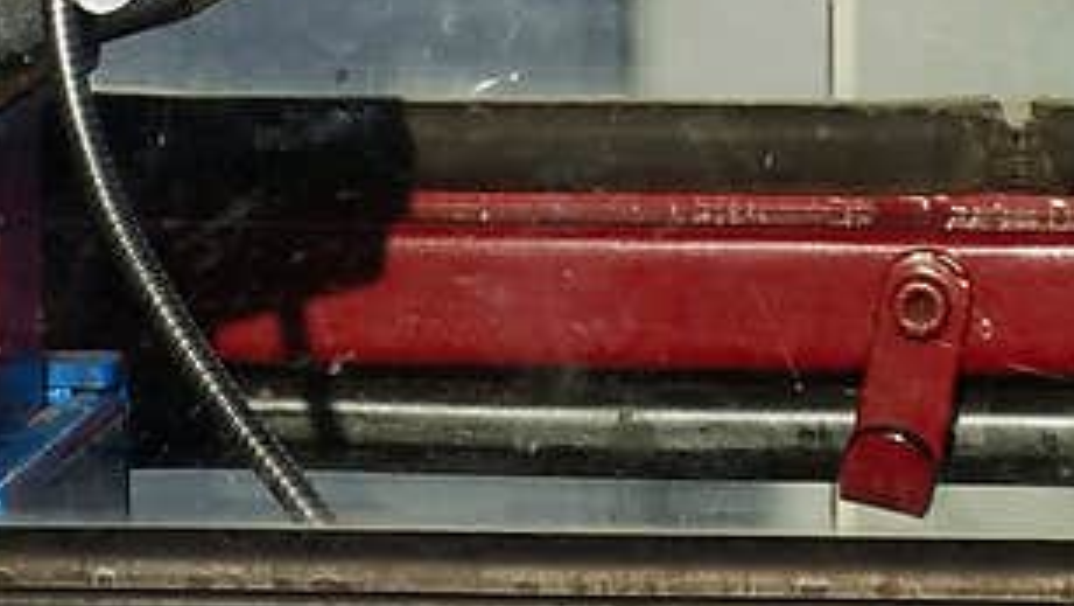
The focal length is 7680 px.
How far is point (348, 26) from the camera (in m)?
2.025
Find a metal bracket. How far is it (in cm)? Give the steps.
Position in the image: (911, 383)
Edges: (883, 509), (935, 250)
Span in the image = √((935 - 883)² + (509 - 250)²) = 264 px
Real span ≈ 6.7 cm
Depth = focal length × real span / span in the image = 7680 × 6.7 / 264 = 194.9 cm
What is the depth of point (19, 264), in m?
1.894
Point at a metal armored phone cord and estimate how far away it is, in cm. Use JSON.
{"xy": [222, 415], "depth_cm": 191.0}
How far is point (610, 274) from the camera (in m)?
2.029
